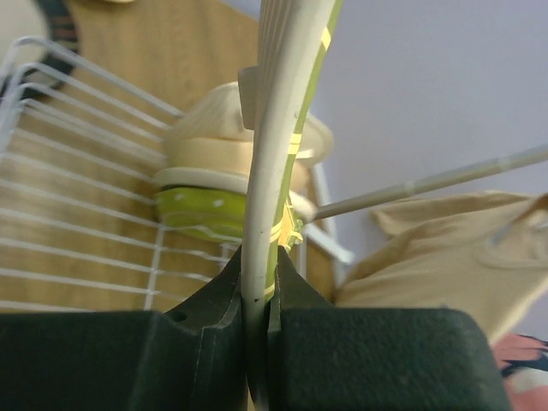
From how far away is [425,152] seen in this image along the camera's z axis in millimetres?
663

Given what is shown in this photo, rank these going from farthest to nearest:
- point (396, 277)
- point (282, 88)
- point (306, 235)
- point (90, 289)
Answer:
point (306, 235)
point (396, 277)
point (90, 289)
point (282, 88)

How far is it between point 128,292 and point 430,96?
632mm

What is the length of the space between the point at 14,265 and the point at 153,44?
0.399 m

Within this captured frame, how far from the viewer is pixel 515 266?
13.43 inches

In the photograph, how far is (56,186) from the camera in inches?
15.65

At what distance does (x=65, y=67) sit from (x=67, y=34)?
0.162ft

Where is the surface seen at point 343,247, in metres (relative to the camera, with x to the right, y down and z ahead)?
(0.157, 0.095, 0.785)

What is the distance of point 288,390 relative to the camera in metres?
0.030

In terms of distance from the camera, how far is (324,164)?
0.822 meters

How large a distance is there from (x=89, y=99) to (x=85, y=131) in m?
0.049

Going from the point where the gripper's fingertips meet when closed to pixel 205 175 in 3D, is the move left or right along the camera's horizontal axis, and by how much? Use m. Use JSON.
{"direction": "left", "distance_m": 0.068}

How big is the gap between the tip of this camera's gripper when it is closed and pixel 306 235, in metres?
0.553

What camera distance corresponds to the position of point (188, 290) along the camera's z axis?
48.7 cm

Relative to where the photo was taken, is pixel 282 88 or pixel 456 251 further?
pixel 456 251

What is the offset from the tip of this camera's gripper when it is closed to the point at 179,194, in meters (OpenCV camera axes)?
(-0.100, -0.033, 0.217)

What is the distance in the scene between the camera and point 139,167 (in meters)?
0.479

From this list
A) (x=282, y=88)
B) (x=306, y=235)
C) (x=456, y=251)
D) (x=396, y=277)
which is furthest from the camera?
(x=306, y=235)

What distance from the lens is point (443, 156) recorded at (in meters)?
0.641

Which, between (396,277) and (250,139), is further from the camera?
(396,277)

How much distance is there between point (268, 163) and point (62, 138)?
436 millimetres

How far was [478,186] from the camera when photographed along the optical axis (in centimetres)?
60.0

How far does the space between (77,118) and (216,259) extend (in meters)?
0.275

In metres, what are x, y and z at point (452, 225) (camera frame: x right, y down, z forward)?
(0.292, 0.030, 0.554)

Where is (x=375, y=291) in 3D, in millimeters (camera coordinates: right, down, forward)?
(159, 135, 536)

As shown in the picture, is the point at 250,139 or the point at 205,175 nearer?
the point at 205,175

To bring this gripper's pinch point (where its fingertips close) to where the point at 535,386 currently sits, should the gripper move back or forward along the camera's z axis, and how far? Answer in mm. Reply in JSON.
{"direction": "forward", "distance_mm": 116}
